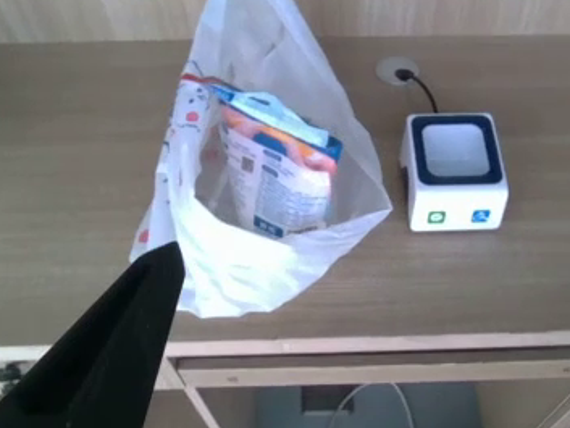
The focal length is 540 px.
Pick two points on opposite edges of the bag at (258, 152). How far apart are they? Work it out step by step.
Actual size: about 20.1 cm
Edge pixels: (170, 128), (382, 188)
Size in the image = sqrt((382 - 170)^2 + (188 - 128)^2) = 220 px
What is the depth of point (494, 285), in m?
0.526
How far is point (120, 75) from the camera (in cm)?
70.7
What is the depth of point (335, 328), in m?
0.498
